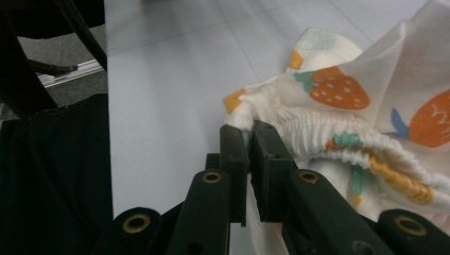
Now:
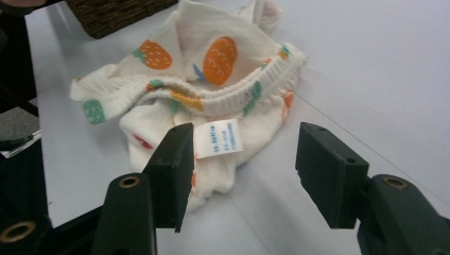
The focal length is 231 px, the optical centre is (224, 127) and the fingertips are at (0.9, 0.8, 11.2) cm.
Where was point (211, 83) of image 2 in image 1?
[416, 143]
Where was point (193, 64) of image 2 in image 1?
[394, 109]
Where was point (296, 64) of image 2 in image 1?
out of view
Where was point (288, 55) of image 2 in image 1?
out of view
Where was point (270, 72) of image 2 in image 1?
out of view
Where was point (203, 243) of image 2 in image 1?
out of view
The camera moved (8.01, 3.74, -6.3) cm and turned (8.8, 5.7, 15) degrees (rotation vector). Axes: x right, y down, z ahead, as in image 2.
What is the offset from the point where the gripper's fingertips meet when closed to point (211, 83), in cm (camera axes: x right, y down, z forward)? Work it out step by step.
In image 1: (416, 143)
Lens distortion: small
With the camera's turn undone = (416, 143) rotated by (-8.8, -5.7, -15) degrees = (383, 132)
Disparity in x = 383 - 211 = 172 px
Pixels from centre = 383 - 224 = 159 px
Depth = (focal length · move right - pixels from centre · move ahead) / disparity = (231 · 8.01 - 159 · (-6.3)) / 172 = (1850.31 - (-1001.7)) / 172 = 2852.01 / 172 = 16.6 cm
Right of the camera = (x - centre x) · depth / focal length = (211 - 224) · 16.6 / 231 = -0.9 cm
Down from the camera = (y - centre y) · depth / focal length = (83 - 127) · 16.6 / 231 = -3.2 cm
Offset = (right, down, depth) - fingertips = (-0.9, -3.2, 16.6) - (0.9, 0.8, 11.2) = (-1.8, -4.0, 5.4) cm
Between the fingers? no
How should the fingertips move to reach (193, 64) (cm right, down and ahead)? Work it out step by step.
In image 1: (394, 109)
Lens distortion: small
With the camera's turn undone = (394, 109) rotated by (-8.8, -5.7, -15) degrees = (354, 107)
Disparity in x = 354 - 193 = 161 px
Pixels from centre = 354 - 224 = 130 px
Depth = (focal length · move right - pixels from centre · move ahead) / disparity = (231 · 8.01 - 130 · (-6.3)) / 161 = (1850.31 - (-819)) / 161 = 2669.31 / 161 = 16.6 cm
Right of the camera = (x - centre x) · depth / focal length = (193 - 224) · 16.6 / 231 = -2.2 cm
Down from the camera = (y - centre y) · depth / focal length = (64 - 127) · 16.6 / 231 = -4.5 cm
Offset = (right, down, depth) - fingertips = (-2.2, -4.5, 16.6) - (0.9, 0.8, 11.2) = (-3.1, -5.3, 5.4) cm
Between the fingers? no
